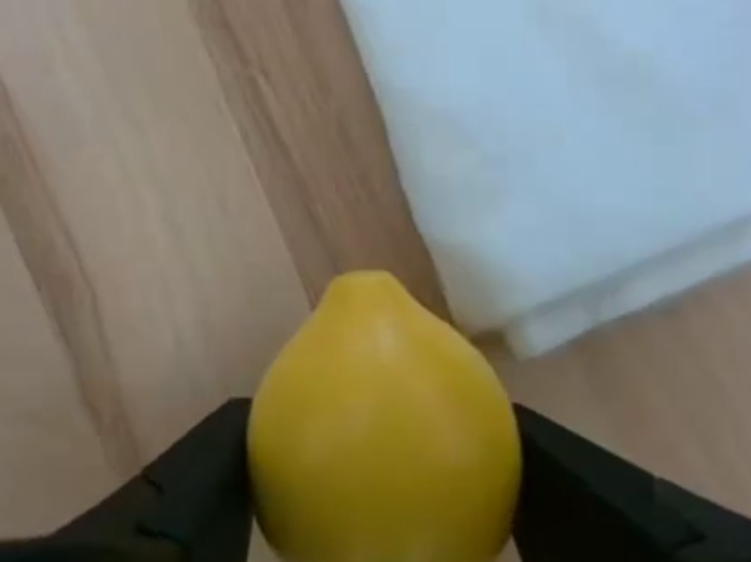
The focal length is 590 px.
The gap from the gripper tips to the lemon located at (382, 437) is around 3.0 centimeters.
